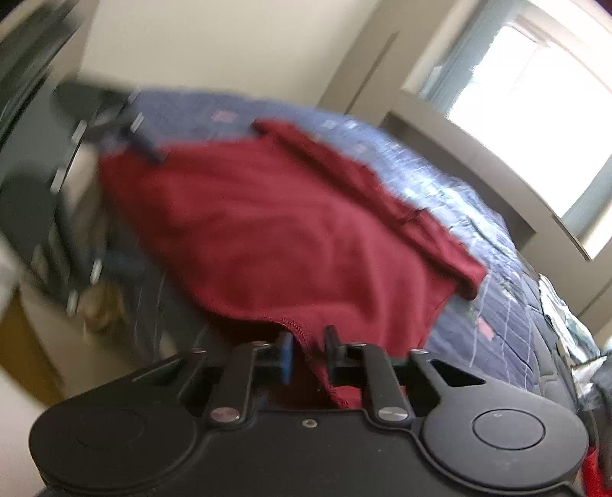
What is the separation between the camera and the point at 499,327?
39.5 cm

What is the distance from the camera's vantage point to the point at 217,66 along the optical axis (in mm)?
1223

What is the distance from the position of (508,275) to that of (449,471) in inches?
30.64

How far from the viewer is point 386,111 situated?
72.20 inches

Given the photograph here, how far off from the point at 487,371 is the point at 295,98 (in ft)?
6.887

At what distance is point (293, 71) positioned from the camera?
163.3 centimetres

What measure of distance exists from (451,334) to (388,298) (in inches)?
4.12

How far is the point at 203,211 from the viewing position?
0.834 ft

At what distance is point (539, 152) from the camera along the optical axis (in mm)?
1710

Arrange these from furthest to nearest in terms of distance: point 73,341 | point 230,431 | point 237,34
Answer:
point 237,34 > point 73,341 > point 230,431

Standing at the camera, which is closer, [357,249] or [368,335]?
[368,335]

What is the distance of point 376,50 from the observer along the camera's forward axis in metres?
1.678

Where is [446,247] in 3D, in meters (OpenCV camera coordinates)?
(0.247, -0.028, 0.479)

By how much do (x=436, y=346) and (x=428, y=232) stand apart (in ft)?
0.851

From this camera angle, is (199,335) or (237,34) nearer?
(199,335)

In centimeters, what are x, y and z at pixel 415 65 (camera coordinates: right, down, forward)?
(74.8, -141.0, 158.5)

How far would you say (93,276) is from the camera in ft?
0.482

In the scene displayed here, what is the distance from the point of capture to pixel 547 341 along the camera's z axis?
0.594m

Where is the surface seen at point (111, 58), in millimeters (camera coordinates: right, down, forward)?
(-859, -883, 760)

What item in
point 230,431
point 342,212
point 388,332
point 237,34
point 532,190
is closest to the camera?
point 230,431

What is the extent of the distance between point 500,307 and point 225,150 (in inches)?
21.39

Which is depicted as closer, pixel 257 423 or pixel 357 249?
pixel 257 423

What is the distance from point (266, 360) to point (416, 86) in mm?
2429
